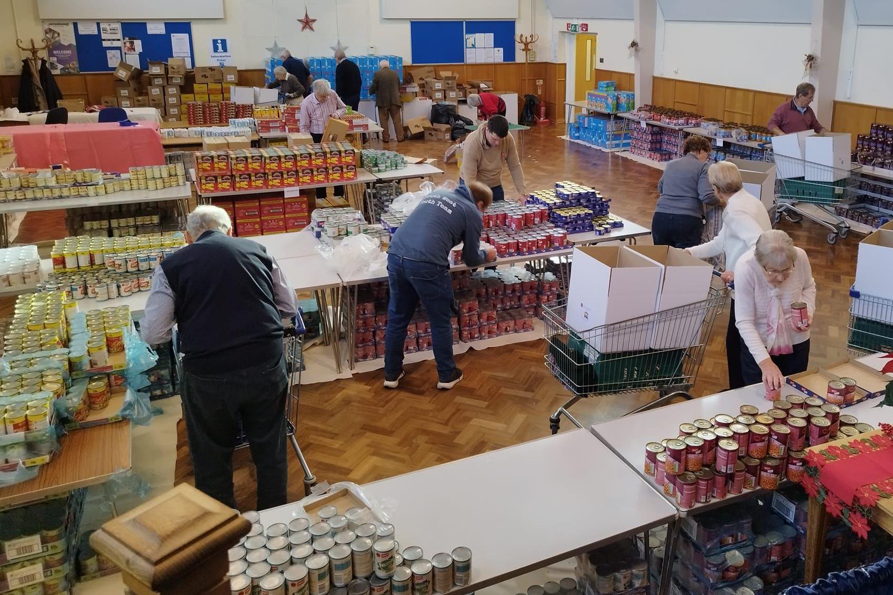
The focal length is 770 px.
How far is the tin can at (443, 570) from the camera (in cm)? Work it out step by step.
Edge pixels: (441, 552), (444, 592)
Real size ≈ 12.5 cm
Size in pixels = sqrt((444 - 441)^2 + (592 - 552)^2) = 40 px
Distance = focal length * real size / size in pixels = 770 * 12.5 / 40 = 240.6 cm
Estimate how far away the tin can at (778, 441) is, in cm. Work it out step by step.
Edge pixels: (780, 424), (777, 458)
Real size ≈ 12.9 cm
Size in pixels = sqrt((780 - 777)^2 + (458 - 424)^2) = 34 px
Distance = focal length * real size / size in pixels = 770 * 12.9 / 34 = 292.1 cm
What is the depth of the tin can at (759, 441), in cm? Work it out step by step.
Edge pixels: (760, 424), (757, 459)
Real size ≈ 13.2 cm
Size in pixels = sqrt((760 - 757)^2 + (459 - 424)^2) = 35 px
Distance = focal length * real size / size in pixels = 770 * 13.2 / 35 = 290.4 cm
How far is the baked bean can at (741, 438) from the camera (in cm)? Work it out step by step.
Edge pixels: (737, 423), (744, 457)
Real size ≈ 13.2 cm
Size in pixels = sqrt((744 - 737)^2 + (457 - 423)^2) = 35 px
Distance = focal length * real size / size in pixels = 770 * 13.2 / 35 = 290.4 cm
